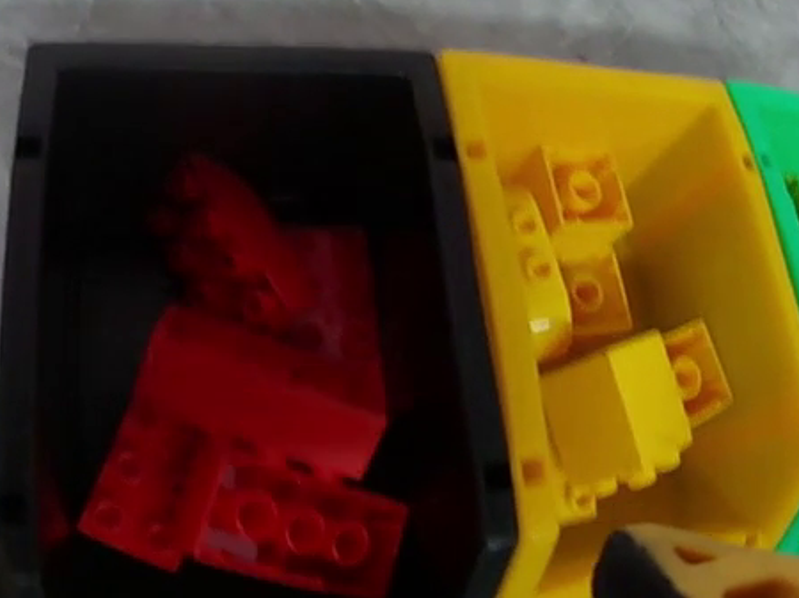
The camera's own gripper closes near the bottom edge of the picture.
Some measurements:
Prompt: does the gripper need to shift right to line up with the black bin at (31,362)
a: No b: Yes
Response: a

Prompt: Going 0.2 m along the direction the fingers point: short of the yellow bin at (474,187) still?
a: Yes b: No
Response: b

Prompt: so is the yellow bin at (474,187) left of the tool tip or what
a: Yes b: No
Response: b

